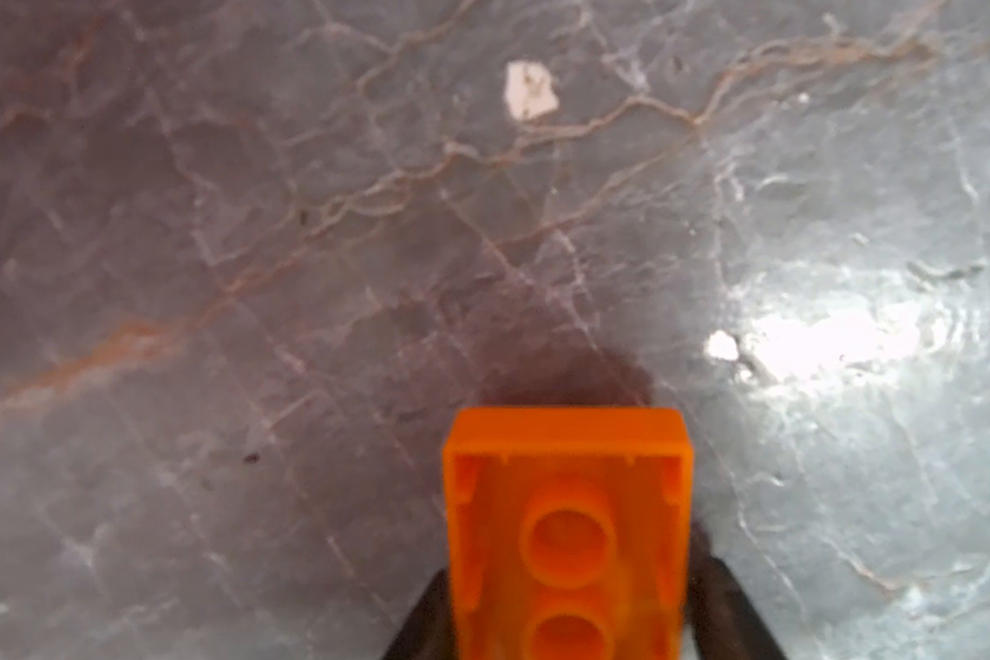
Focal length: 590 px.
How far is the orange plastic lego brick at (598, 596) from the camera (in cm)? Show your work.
Real size ≈ 3.2 cm
Endpoints: (449, 596), (685, 596)
Size in pixels = 685 − 449 = 236 px
Distance from the camera = focal length × real size ÷ size in pixels = 590 × 3.2 ÷ 236 = 8.0 cm
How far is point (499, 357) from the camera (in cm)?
8.7
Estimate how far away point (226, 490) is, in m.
0.093
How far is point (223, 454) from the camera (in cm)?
9.1
